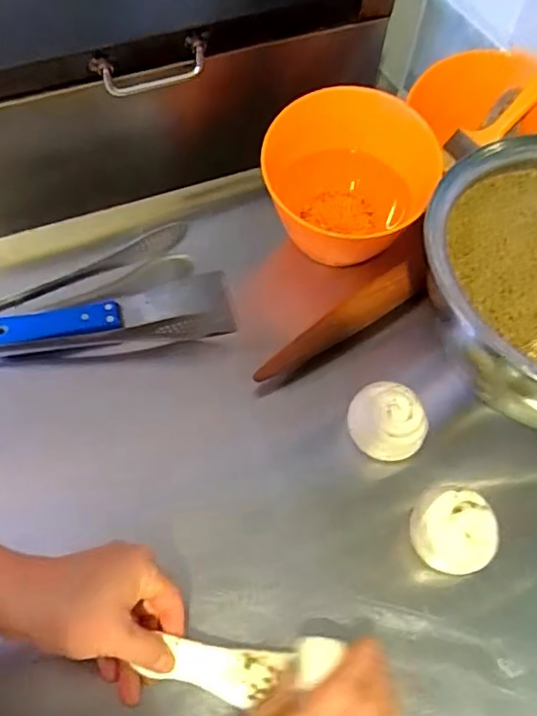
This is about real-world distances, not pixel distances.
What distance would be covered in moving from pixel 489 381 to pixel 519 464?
19.6 centimetres

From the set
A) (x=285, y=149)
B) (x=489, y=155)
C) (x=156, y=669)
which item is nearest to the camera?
(x=156, y=669)

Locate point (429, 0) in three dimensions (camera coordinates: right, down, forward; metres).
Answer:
(0.207, -0.459, 0.753)

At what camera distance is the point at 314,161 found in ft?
1.962

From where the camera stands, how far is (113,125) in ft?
2.072

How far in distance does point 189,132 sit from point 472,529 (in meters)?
0.505

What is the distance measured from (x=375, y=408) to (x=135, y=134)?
1.327 ft

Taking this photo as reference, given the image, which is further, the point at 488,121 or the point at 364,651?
the point at 488,121

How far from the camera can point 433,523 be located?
1.464 ft

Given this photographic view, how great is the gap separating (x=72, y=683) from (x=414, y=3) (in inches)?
34.22

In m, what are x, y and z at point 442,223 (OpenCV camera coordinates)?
(0.141, -0.110, 0.491)

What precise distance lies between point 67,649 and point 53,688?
5.65 inches

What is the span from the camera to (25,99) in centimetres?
57.0

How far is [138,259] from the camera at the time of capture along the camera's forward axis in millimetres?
575

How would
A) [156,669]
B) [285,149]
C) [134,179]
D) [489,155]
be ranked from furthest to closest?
[134,179], [285,149], [489,155], [156,669]

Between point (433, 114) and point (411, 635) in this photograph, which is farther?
point (433, 114)

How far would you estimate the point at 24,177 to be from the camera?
2.109 feet

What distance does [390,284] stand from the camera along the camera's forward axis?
566mm

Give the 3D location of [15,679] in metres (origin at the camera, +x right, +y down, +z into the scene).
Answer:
(-0.189, 0.239, 0.462)

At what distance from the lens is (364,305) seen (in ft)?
1.810

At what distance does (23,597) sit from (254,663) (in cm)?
16.3

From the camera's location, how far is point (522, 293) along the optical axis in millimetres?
475

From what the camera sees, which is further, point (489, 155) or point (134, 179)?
point (134, 179)
